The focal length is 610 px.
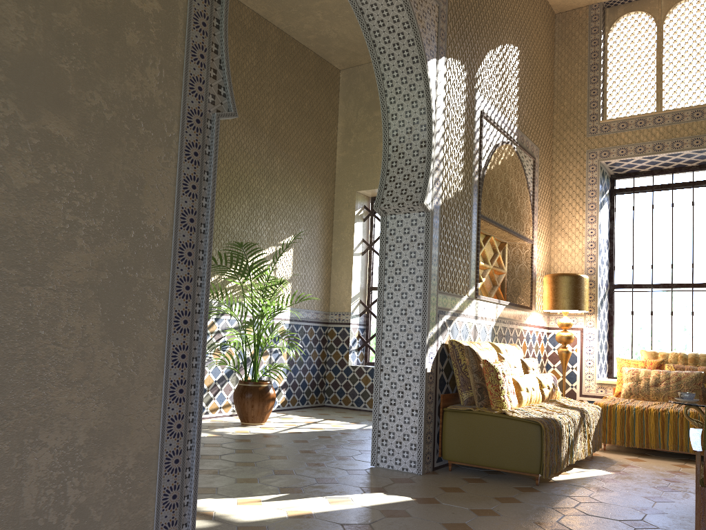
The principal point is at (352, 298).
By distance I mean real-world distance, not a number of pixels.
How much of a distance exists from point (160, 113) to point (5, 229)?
1.32 metres

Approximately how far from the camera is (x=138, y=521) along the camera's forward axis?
390 cm

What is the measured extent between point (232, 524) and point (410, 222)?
13.4ft

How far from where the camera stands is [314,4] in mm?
11811

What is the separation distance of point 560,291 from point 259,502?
658 centimetres

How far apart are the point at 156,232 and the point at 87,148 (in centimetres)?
67

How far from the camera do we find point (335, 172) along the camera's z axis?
14.4 m

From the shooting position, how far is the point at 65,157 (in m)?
3.50

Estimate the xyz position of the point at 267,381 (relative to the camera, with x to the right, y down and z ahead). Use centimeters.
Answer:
(-153, 149, 1099)

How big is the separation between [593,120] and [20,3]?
402 inches

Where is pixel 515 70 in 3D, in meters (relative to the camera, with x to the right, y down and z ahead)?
(2.62, -3.70, 9.86)

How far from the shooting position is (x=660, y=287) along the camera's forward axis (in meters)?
11.2

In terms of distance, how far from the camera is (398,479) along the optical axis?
682cm

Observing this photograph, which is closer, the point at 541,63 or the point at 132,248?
the point at 132,248

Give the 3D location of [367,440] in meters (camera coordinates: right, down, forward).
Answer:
(0.23, 2.18, 9.43)

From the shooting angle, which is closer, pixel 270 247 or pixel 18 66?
pixel 18 66

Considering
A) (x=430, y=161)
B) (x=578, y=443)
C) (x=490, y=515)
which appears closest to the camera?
(x=490, y=515)

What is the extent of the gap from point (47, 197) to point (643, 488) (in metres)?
6.64

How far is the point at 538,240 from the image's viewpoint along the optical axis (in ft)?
35.6

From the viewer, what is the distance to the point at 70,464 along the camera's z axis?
3521 millimetres

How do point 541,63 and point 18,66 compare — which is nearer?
point 18,66

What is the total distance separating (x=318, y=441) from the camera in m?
9.18

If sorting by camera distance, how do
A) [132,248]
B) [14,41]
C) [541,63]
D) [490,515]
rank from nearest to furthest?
1. [14,41]
2. [132,248]
3. [490,515]
4. [541,63]
